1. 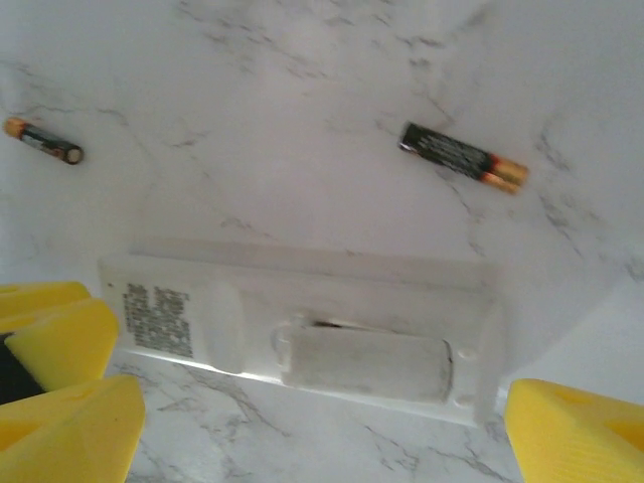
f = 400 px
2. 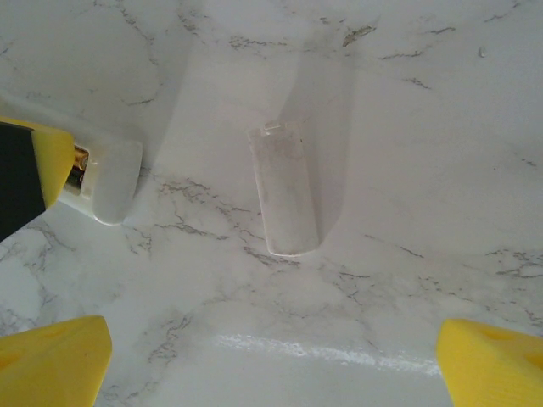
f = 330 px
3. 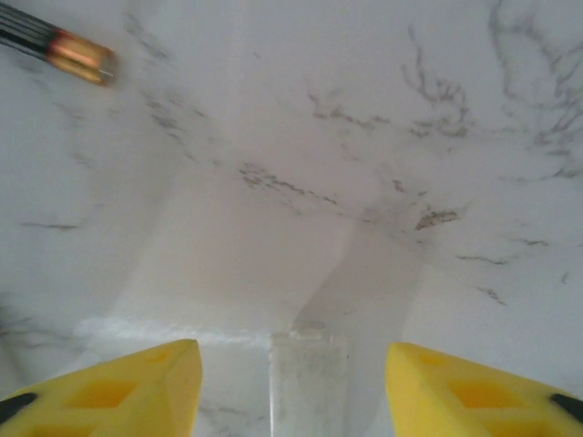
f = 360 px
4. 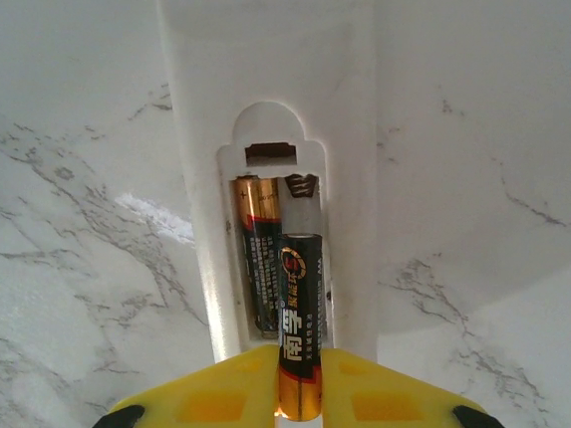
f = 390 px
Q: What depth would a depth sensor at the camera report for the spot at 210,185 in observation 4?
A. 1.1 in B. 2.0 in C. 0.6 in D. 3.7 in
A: D
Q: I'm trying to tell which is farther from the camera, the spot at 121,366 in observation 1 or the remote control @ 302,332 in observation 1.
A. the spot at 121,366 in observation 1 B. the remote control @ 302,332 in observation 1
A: A
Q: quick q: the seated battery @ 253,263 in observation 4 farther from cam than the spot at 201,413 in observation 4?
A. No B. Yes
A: B
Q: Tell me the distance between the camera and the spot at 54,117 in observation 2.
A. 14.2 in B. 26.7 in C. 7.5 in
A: C
